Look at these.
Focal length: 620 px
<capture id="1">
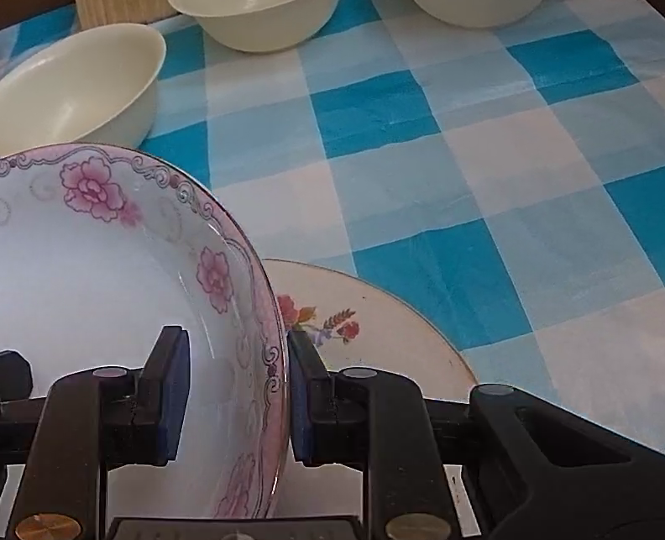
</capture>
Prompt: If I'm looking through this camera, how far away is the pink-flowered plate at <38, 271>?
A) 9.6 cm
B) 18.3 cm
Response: B) 18.3 cm

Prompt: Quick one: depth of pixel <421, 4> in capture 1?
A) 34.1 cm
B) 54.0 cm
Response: A) 34.1 cm

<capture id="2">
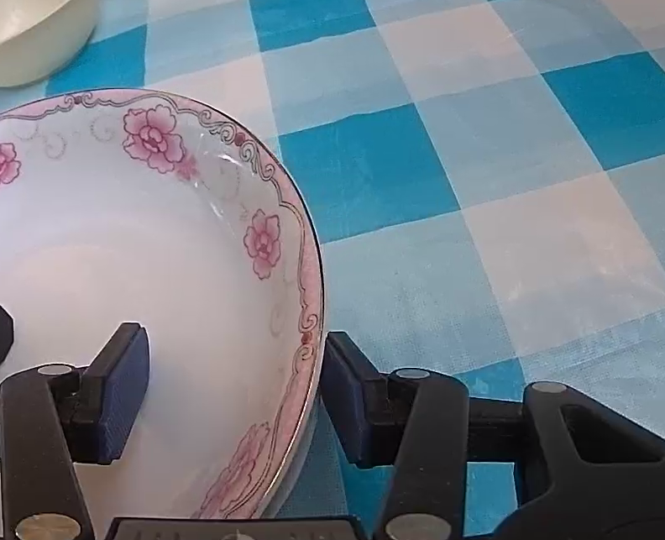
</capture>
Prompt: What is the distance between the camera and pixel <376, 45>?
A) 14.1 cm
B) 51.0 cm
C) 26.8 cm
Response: C) 26.8 cm

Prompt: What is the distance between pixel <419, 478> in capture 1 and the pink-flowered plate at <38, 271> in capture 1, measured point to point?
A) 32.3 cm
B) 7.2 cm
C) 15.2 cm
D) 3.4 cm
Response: C) 15.2 cm

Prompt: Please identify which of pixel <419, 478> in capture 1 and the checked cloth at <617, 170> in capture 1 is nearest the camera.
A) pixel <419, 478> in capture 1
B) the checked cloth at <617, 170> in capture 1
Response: A) pixel <419, 478> in capture 1

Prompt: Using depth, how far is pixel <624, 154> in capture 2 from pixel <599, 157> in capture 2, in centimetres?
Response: 1.0 cm

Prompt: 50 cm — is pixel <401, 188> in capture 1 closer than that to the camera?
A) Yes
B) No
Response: A) Yes

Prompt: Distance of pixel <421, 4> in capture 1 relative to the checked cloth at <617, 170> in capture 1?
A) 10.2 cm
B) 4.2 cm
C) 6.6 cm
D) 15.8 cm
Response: D) 15.8 cm

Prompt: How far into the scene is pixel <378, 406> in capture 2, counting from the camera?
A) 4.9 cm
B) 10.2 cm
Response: B) 10.2 cm

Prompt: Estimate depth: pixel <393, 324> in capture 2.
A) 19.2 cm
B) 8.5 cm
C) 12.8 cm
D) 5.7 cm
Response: A) 19.2 cm

